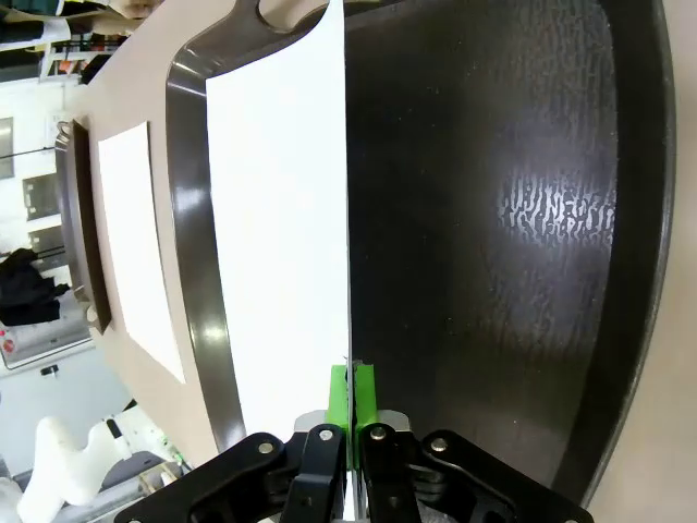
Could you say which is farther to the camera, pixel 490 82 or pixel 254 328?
pixel 254 328

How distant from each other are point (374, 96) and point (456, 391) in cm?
13.7

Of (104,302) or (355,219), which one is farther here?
(104,302)

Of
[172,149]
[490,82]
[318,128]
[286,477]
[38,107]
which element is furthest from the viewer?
[38,107]

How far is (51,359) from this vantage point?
136.81 inches

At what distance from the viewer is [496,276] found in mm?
145

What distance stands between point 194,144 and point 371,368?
0.208 metres

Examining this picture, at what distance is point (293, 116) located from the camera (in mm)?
184

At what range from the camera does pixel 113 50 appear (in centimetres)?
218.8

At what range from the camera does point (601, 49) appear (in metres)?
0.097

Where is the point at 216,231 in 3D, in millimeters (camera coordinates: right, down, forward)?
(-97, -30, 271)

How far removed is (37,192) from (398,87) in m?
4.436

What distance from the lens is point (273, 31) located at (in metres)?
0.185

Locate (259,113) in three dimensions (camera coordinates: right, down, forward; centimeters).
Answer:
(-5.1, -8.9, 20.5)

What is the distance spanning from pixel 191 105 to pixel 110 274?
0.435m

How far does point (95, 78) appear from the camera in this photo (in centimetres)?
46.6

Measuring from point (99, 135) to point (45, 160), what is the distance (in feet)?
12.840

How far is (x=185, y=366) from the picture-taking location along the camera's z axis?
15.83 inches

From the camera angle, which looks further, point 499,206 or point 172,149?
point 172,149

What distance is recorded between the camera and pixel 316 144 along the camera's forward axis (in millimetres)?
177

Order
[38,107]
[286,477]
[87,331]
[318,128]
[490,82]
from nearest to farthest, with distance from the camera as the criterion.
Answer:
[286,477]
[490,82]
[318,128]
[38,107]
[87,331]

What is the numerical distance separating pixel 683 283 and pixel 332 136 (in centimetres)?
15.5

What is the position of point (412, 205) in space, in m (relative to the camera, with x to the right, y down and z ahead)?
(0.026, -0.028, 0.163)
